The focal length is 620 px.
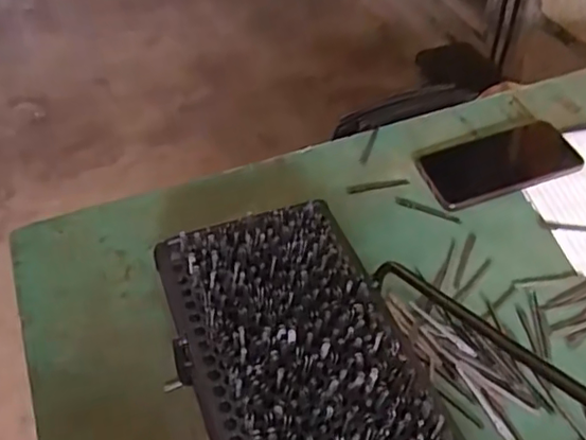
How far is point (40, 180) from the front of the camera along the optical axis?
1461mm

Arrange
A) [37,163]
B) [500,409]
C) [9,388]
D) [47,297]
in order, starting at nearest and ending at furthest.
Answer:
[500,409] → [47,297] → [9,388] → [37,163]

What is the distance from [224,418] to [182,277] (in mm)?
116

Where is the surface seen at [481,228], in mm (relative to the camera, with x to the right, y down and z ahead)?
(183, 8, 592)

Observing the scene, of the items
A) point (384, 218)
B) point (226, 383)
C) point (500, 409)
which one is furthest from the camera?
point (384, 218)

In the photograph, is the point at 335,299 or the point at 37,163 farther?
the point at 37,163

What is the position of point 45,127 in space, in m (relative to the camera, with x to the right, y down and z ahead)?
(-0.624, -0.234, 1.577)

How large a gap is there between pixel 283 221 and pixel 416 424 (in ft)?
0.61

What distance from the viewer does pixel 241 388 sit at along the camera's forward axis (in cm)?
40.5

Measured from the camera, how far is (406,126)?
2.265ft

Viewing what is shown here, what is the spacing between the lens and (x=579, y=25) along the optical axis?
1248mm

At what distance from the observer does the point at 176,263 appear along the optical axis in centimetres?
47.8

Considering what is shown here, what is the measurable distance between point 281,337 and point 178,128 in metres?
1.22

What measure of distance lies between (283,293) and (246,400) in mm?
80

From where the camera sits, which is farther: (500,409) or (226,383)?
(500,409)

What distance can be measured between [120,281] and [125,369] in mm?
87

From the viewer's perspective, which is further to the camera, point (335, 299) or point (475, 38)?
point (475, 38)

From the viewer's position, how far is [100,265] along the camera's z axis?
0.56 m

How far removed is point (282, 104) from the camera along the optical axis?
1794 millimetres

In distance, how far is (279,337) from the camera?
418 millimetres

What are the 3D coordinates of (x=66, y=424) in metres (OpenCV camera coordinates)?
(-0.163, 0.147, 0.465)

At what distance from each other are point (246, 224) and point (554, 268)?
11.32 inches

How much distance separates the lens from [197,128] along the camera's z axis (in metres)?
1.57
